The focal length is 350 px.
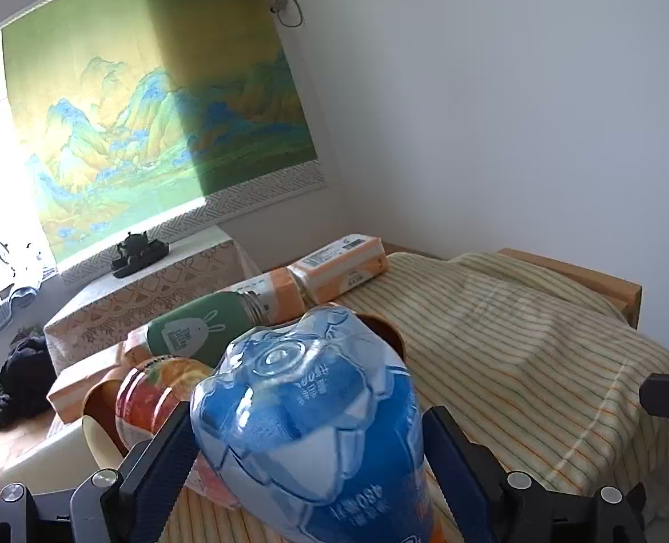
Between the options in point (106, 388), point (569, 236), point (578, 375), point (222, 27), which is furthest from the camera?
point (222, 27)

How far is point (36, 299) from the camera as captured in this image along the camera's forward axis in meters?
1.329

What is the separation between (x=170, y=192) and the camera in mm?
1574

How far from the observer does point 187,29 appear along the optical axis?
55.05 inches

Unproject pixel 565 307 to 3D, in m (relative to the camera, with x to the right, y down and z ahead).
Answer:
(0.214, 0.027, 0.273)

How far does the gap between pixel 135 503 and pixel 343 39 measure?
165.1 centimetres

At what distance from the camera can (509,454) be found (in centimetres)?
16.9

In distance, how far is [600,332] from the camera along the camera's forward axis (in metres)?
0.227

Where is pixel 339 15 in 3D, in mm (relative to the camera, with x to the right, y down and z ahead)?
(40, -1121, 1238)

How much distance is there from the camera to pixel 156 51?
4.479ft

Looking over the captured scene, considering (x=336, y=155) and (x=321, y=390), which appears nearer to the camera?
(x=321, y=390)

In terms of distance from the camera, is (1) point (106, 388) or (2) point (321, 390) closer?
(2) point (321, 390)

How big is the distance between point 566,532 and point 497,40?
3.396 feet

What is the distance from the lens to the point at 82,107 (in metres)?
1.277

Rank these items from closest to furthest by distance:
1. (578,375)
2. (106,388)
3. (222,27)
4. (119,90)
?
(578,375) < (106,388) < (119,90) < (222,27)

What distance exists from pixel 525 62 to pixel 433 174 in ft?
1.924

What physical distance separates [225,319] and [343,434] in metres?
0.283

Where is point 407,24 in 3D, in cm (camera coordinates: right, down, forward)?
(25.9, -84.7, 96.4)

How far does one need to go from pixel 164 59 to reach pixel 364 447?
1938 mm

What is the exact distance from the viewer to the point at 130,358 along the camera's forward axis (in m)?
0.352

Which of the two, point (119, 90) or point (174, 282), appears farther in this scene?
point (119, 90)

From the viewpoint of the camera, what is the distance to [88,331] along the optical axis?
0.912m

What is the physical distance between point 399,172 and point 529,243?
0.652m
